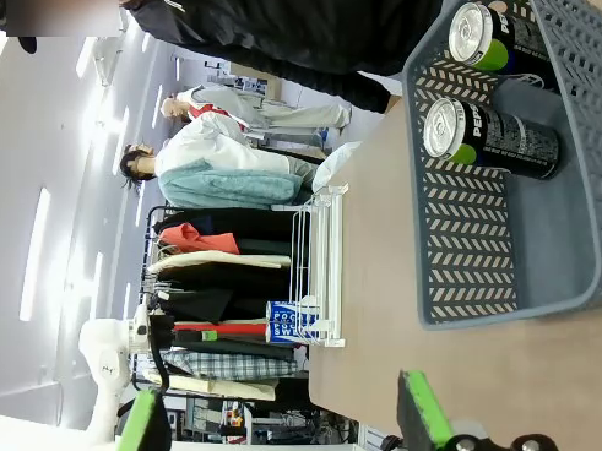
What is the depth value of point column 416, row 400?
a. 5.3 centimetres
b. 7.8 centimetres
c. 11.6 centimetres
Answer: c
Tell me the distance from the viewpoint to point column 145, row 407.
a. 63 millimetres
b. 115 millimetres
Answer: b
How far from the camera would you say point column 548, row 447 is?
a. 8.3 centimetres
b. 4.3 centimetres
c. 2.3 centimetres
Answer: a
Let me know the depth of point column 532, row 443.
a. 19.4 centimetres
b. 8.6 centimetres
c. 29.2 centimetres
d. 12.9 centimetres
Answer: b
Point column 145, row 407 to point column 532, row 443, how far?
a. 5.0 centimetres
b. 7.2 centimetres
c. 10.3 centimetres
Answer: c
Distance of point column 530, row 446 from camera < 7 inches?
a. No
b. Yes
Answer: b
